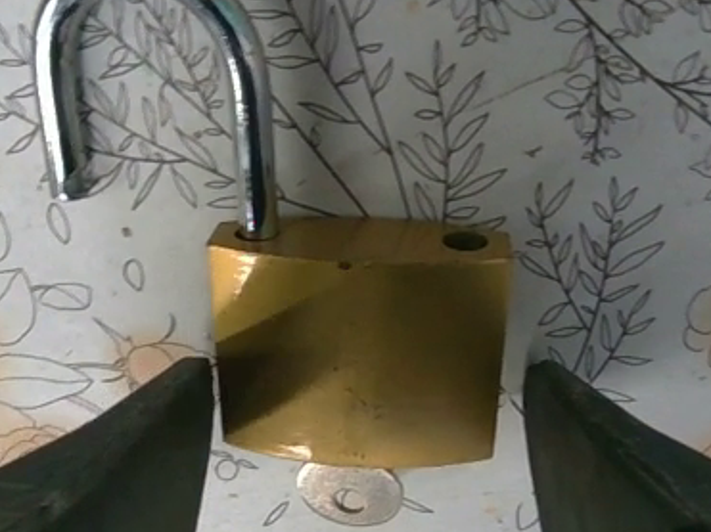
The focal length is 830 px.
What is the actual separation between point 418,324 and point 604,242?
0.116ft

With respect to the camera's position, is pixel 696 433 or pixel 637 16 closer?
pixel 637 16

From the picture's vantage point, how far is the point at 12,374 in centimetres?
16.1

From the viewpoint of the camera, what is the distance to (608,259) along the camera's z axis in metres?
0.139

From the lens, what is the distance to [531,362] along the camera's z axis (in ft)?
0.490

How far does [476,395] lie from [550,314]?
0.021 metres

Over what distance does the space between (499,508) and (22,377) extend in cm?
9.7

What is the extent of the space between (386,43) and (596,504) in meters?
0.073

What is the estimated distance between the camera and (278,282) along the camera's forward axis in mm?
129

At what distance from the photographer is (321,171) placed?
0.136 metres

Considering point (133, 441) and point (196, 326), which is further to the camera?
point (196, 326)

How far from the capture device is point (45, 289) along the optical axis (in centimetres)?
15.1

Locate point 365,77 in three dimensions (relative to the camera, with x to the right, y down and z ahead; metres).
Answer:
(0.002, -0.029, 0.129)

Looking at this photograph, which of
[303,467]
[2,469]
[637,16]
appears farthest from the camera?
[303,467]

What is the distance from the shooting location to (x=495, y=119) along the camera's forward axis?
130mm

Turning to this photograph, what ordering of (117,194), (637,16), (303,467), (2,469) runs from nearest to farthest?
(2,469), (637,16), (117,194), (303,467)

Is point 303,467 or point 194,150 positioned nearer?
point 194,150

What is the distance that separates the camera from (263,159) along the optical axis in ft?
0.418

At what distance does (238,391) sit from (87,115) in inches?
2.03

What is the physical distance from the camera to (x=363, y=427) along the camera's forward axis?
13.7 cm

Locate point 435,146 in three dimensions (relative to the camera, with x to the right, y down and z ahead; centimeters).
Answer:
(1.3, -1.9, 13.3)

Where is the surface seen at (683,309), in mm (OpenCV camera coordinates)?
(57, 7, 142)
